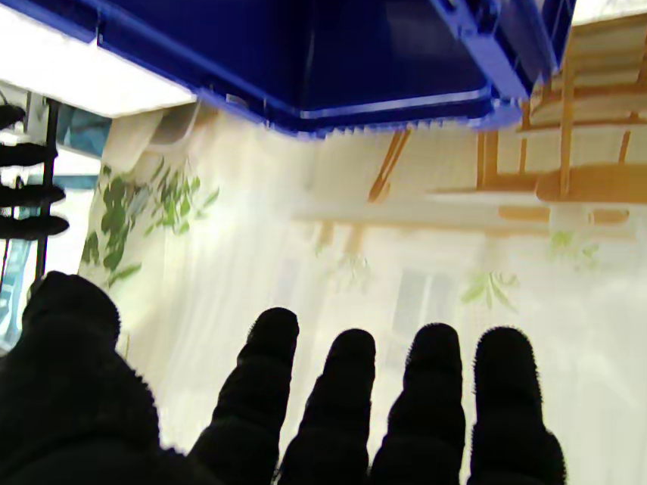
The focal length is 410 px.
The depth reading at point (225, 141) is 78.7 centimeters.
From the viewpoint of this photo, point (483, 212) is 60.3 centimeters away.
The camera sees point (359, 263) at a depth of 66.0 centimeters.
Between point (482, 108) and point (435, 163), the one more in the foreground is point (482, 108).
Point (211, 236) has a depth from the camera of 78.5 centimeters.
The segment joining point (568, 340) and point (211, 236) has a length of 59.6 centimeters.
